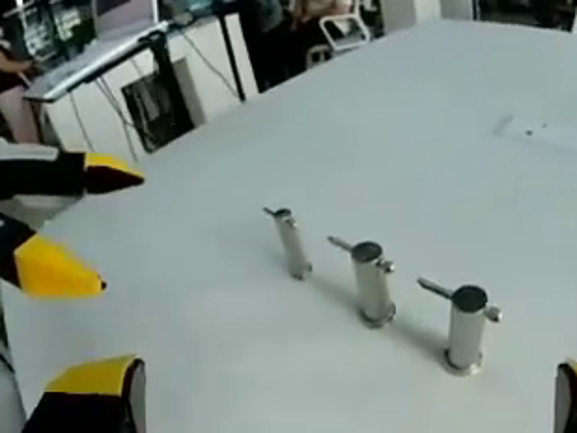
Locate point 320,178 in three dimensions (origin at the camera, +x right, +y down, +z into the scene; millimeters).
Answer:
(35, -42, 437)

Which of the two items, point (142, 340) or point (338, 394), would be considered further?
point (142, 340)

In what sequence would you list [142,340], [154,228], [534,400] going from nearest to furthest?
[534,400]
[142,340]
[154,228]

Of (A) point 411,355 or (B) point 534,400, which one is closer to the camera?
(B) point 534,400

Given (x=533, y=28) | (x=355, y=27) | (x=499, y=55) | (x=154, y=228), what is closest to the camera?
(x=154, y=228)

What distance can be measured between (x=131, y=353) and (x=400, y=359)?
21.0 cm

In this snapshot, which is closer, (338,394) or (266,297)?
(338,394)

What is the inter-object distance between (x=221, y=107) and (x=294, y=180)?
1.909 m

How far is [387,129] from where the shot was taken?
1.613ft

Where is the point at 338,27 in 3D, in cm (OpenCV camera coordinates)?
(31.8, -126.5, 242.3)

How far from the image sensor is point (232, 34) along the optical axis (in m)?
2.084

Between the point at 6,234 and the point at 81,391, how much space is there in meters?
0.132

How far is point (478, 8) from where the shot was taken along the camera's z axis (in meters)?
3.304

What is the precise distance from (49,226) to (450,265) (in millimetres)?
529

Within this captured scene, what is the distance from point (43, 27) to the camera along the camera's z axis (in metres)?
3.980

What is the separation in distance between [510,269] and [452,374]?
0.102 metres

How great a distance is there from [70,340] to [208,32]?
200.0cm

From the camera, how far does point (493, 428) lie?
7.16 inches

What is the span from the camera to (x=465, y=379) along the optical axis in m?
0.214

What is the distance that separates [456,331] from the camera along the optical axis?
0.197m

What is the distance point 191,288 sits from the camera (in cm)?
34.4

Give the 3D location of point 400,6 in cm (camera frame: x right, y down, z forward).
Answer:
(94.8, -183.4, 301.6)

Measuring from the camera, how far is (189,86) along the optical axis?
2.131 metres
